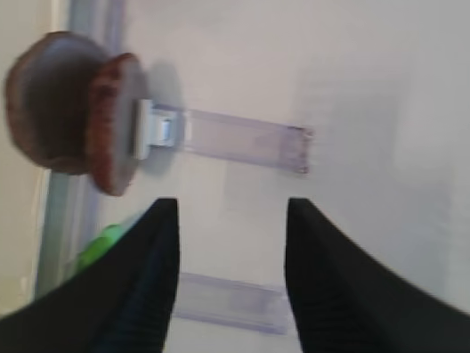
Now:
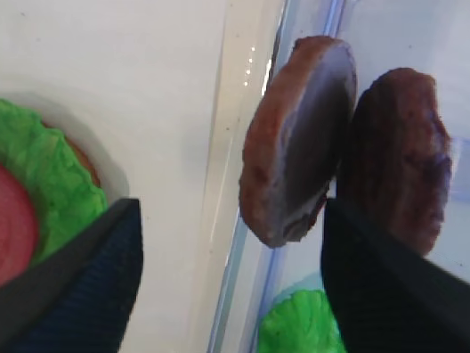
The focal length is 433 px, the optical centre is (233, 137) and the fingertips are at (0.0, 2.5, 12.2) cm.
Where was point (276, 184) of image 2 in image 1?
[20, 113]
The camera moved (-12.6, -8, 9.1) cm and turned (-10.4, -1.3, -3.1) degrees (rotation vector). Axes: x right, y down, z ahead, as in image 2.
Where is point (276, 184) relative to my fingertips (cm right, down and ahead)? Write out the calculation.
Match in image 1: (20, 113)
Lens distortion: small
With the camera's turn undone = (20, 113) rotated by (10.4, 1.3, 3.1) degrees = (30, 22)
Disparity in x = 30 - 276 = -246 px
Pixels from centre = 30 - 233 = -203 px
Depth = (focal length · move right - pixels from centre · move ahead) / disparity = (433 · (-12.6) - (-203) · 9.1) / (-246) = (-5455.8 - (-1847.3)) / (-246) = -3608.5 / (-246) = 14.7 cm
Right of the camera = (x - centre x) · depth / focal length = (276 - 233) · 14.7 / 433 = 1.5 cm
Down from the camera = (y - centre y) · depth / focal length = (184 - 137) · 14.7 / 433 = 1.6 cm
From the fingertips = (right, down, depth) - fingertips = (1.5, 1.6, 14.7) - (0.0, 2.5, 12.2) = (1.5, -0.9, 2.5) cm
Between the fingers? no
